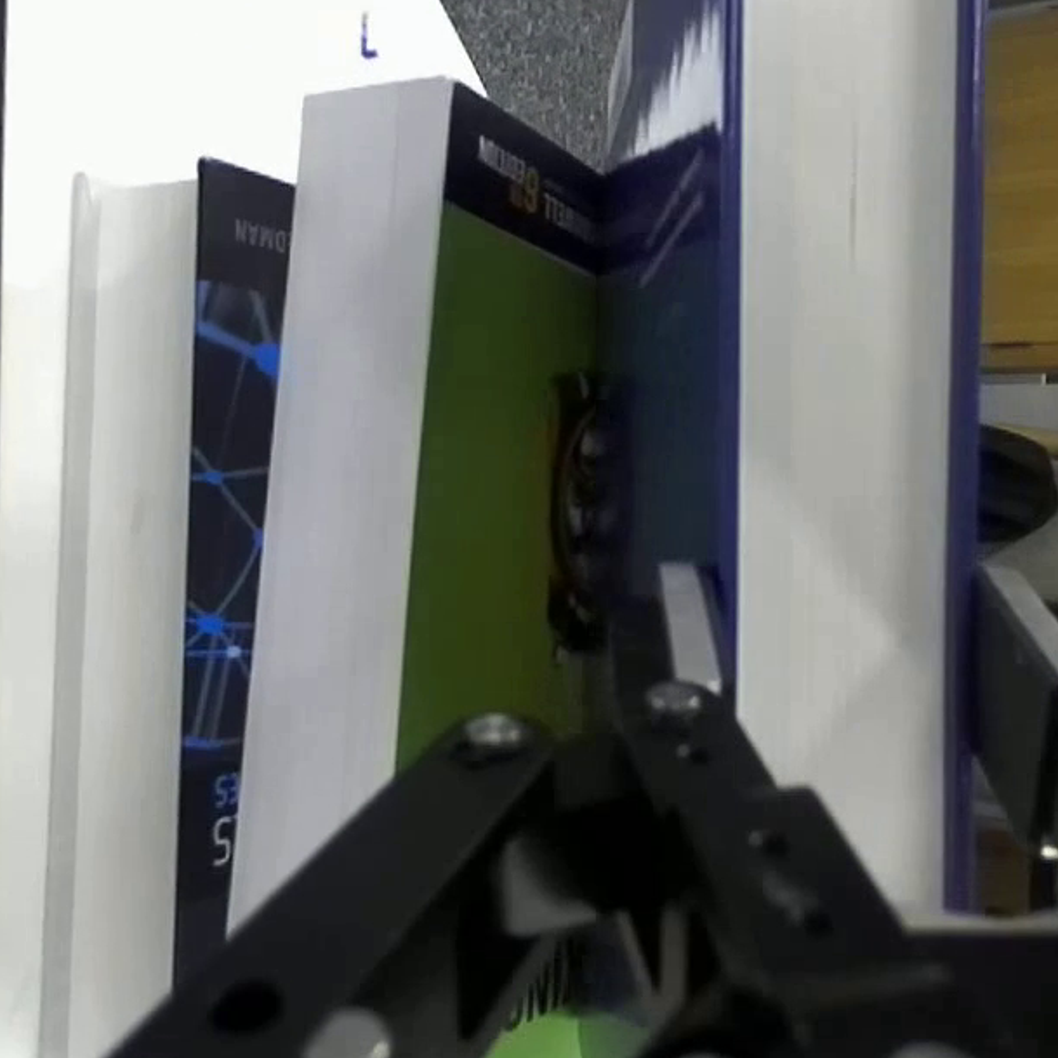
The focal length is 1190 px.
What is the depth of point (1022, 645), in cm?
15.0
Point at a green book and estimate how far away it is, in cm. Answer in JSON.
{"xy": [419, 629], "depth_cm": 27.0}
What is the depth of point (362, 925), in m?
0.093
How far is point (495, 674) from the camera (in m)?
0.293
